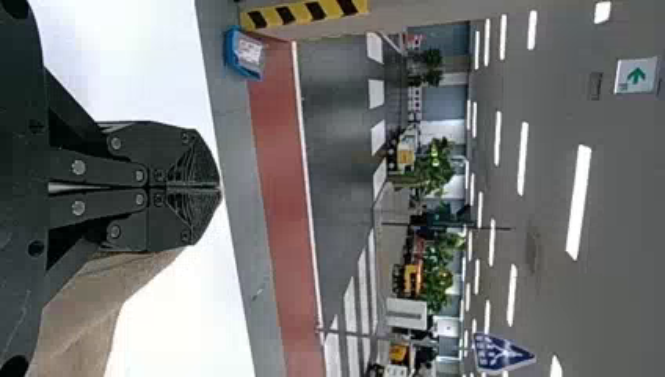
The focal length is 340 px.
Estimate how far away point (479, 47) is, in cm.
1091.5
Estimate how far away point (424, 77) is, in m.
14.211
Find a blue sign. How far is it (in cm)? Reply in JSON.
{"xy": [502, 357], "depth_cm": 292.4}
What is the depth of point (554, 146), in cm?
440.4
